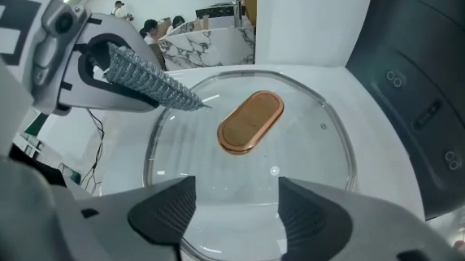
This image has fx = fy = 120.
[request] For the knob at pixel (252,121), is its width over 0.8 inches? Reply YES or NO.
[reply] YES.
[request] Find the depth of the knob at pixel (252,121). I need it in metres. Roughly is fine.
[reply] 0.11
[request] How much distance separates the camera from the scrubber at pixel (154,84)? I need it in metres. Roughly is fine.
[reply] 0.08
